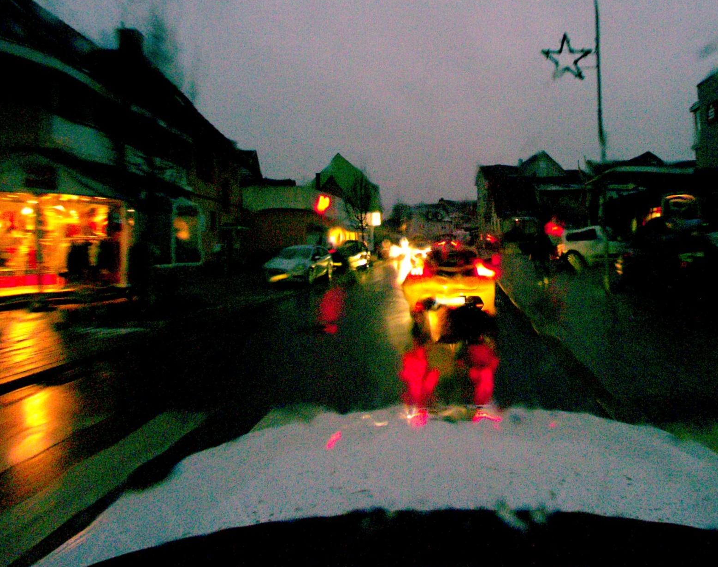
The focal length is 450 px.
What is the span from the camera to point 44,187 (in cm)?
1284

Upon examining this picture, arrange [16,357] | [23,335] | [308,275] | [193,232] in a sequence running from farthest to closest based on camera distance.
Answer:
[193,232]
[308,275]
[23,335]
[16,357]

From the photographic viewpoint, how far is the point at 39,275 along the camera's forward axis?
42.8 feet

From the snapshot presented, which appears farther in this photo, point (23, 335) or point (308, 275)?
point (308, 275)

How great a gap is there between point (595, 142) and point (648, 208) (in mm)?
2116

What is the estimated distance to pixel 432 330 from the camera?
761 cm

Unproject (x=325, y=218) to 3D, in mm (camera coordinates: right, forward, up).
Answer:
(-2142, 33269, 4736)

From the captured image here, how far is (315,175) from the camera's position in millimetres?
52305

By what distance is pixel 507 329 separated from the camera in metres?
7.17

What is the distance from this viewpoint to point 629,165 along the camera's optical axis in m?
21.7

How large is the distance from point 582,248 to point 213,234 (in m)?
18.2

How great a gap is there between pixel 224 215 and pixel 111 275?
38.8 ft

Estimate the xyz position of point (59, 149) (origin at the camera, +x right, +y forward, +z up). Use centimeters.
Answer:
(-753, 1301, 351)

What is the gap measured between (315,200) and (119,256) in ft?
55.8

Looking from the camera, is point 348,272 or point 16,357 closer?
point 16,357

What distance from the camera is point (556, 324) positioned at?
7.03m

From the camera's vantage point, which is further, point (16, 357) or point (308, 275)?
point (308, 275)

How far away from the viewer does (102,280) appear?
14.8 meters

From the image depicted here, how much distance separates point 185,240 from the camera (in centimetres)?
1985

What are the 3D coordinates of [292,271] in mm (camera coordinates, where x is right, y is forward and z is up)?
(-2193, 16765, 475)

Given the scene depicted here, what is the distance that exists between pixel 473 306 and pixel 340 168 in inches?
2251

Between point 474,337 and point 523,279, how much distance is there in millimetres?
8170

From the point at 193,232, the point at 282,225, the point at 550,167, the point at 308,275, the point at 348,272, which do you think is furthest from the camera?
the point at 550,167
